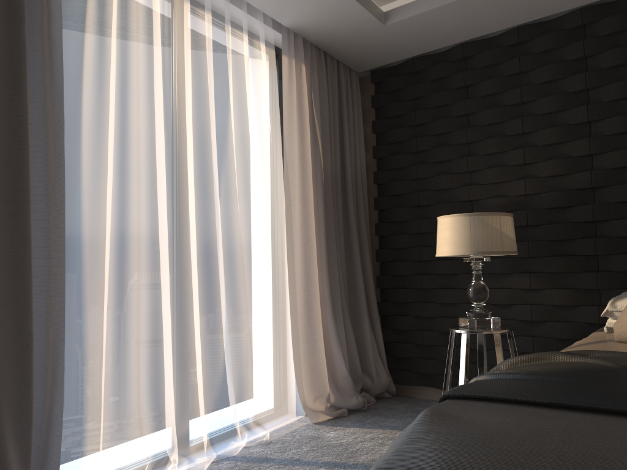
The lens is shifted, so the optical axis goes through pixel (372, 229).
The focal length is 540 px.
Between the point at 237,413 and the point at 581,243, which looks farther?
the point at 581,243

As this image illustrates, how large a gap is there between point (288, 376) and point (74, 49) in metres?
2.11

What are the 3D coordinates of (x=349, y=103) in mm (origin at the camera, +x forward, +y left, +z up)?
(4108, 178, 961)

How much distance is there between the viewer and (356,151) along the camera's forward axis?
13.6ft

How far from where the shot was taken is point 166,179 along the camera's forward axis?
2597 millimetres

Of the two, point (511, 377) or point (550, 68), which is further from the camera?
point (550, 68)

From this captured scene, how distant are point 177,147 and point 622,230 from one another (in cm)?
244

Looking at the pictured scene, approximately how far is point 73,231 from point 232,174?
3.14 ft

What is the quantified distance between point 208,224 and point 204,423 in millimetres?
979

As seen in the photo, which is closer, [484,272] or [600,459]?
[600,459]

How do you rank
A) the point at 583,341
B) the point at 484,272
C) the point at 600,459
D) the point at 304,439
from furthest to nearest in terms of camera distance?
the point at 484,272 → the point at 304,439 → the point at 583,341 → the point at 600,459

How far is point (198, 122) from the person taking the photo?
9.11ft

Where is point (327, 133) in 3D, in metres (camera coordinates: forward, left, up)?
(3.74, 0.31, 0.67)

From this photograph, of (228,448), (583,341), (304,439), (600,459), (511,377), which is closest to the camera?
(600,459)

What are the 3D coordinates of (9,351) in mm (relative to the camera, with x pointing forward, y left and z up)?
(1730, 1167, -392)

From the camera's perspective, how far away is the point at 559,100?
3.31m

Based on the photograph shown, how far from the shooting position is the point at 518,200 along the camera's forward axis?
3.47m

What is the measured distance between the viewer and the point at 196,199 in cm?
277

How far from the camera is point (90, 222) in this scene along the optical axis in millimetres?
2179

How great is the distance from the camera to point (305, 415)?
3531mm

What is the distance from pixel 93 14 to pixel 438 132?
226 cm

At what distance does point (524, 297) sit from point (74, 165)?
2.60 meters

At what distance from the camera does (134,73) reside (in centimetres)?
239
